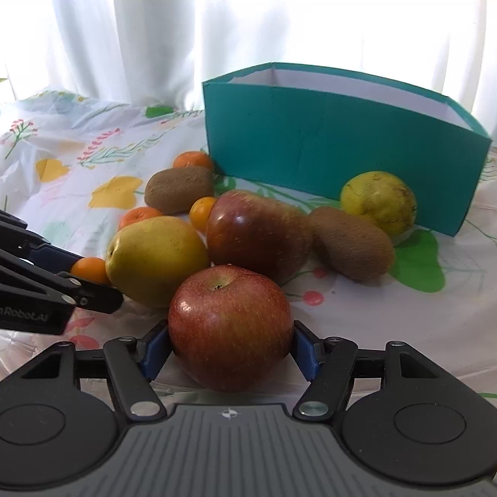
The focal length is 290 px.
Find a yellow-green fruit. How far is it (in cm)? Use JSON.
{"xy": [153, 254], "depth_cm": 15.9}
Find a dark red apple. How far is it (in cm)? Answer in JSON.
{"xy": [258, 233], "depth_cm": 15.3}
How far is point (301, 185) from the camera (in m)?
0.278
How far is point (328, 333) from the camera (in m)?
0.168
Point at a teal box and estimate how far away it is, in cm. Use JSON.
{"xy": [298, 126], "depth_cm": 23.5}
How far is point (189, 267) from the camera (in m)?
0.169
